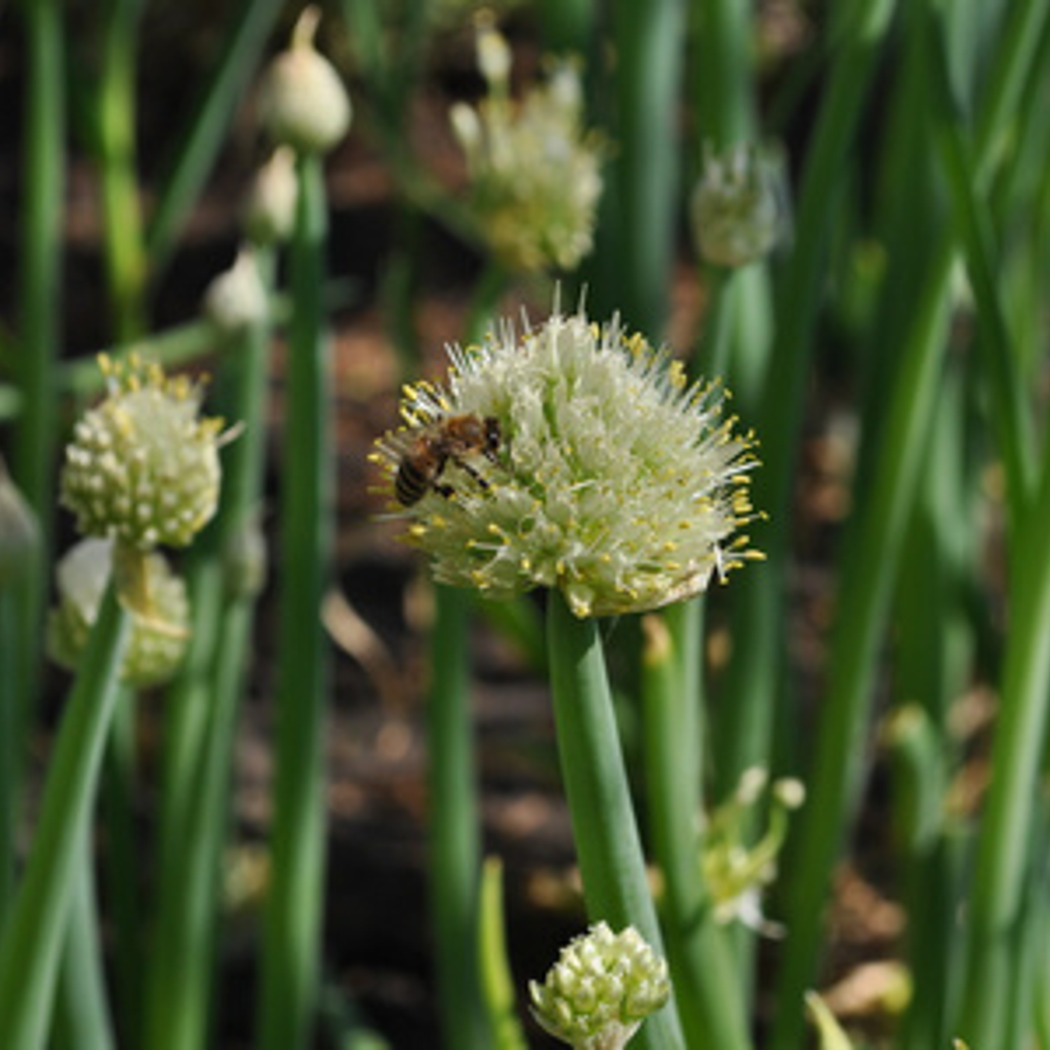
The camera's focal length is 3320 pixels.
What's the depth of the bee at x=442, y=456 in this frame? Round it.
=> ~34 cm
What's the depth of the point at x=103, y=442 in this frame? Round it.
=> ~36 cm
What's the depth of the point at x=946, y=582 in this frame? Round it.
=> ~53 cm
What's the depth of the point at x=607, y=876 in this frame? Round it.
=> ~34 cm
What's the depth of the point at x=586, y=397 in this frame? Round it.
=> ~33 cm
